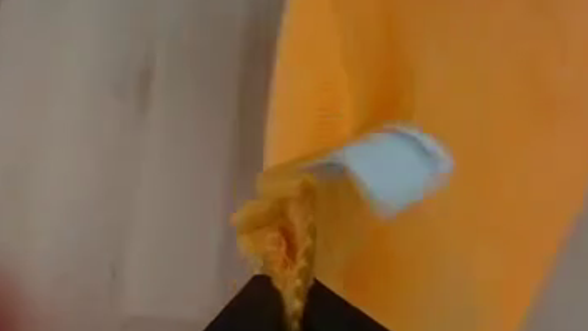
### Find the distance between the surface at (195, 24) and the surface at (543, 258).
8 inches

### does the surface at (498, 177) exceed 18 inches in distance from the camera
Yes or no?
No

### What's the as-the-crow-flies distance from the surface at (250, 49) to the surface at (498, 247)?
6 inches

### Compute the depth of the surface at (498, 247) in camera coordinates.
10 inches

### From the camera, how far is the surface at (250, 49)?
11 inches

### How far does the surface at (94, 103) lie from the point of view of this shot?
10 inches

